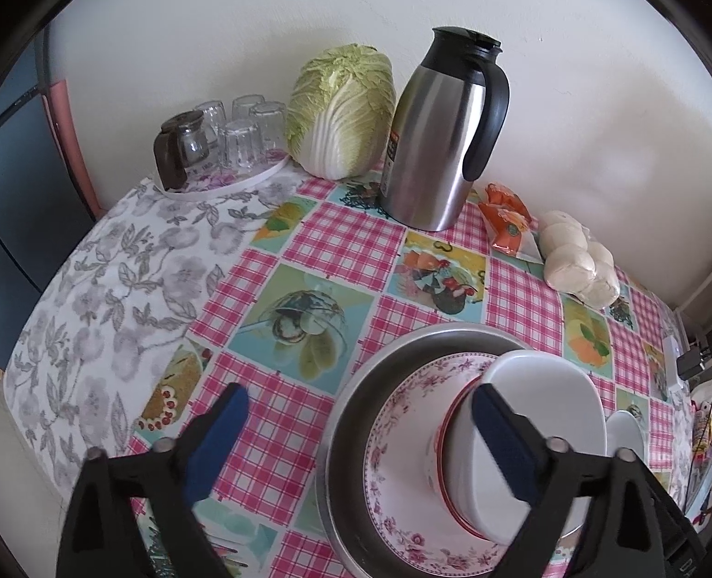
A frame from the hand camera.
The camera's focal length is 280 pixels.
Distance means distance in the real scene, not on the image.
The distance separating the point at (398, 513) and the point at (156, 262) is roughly 38.0 cm.
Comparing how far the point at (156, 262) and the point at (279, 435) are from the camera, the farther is the point at (156, 262).
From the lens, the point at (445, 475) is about 12.0 cm away.
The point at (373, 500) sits 14.3 cm from the camera.
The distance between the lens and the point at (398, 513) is 14.9 cm.
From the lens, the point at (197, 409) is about 21.3 cm away.
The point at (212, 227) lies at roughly 34.6 cm from the camera.
